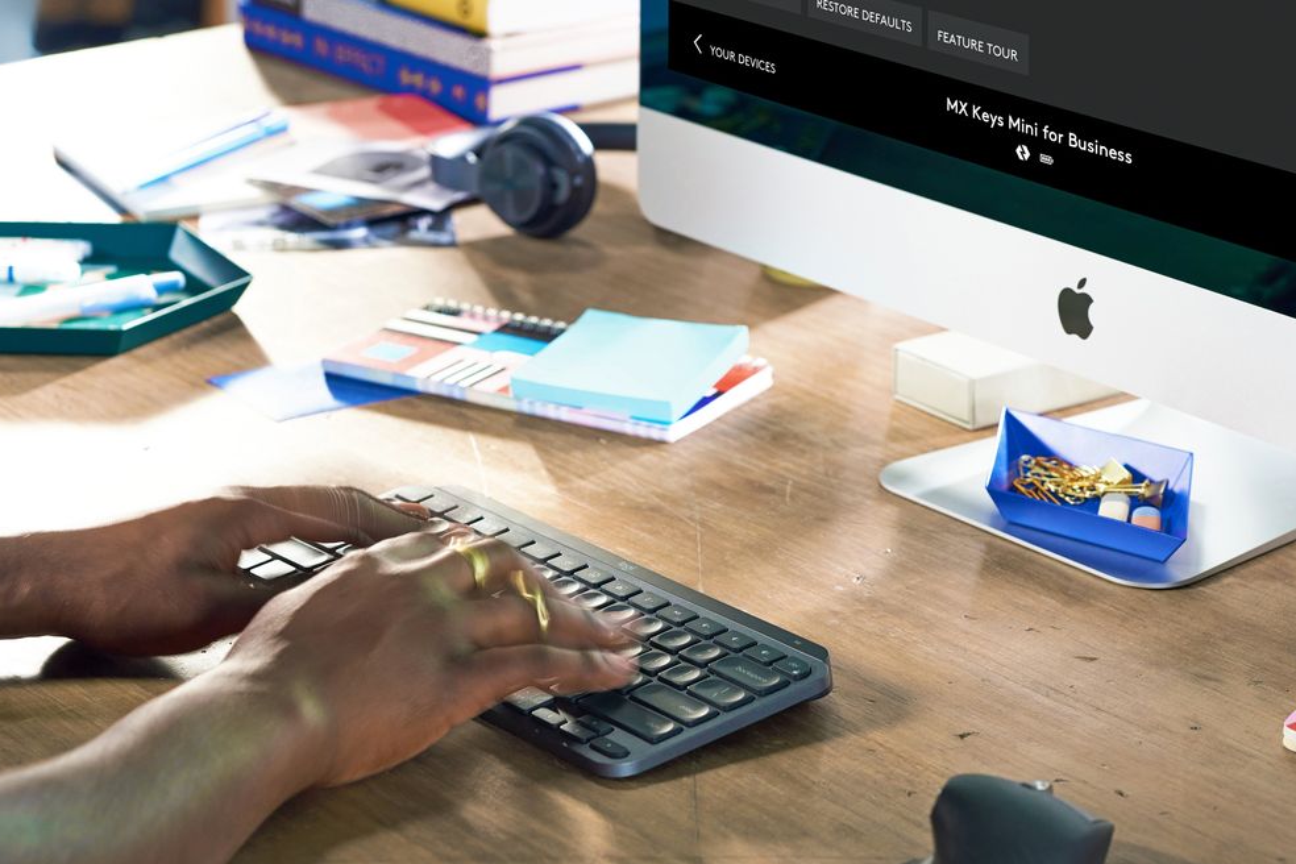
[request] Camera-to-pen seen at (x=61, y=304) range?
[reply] 1.50 metres
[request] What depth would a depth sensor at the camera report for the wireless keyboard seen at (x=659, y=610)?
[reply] 1.18 metres
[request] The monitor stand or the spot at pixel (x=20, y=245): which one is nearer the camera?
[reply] The monitor stand
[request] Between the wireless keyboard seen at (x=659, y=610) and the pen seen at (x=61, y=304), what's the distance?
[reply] 0.49 metres
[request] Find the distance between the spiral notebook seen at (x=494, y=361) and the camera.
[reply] 1.44 metres
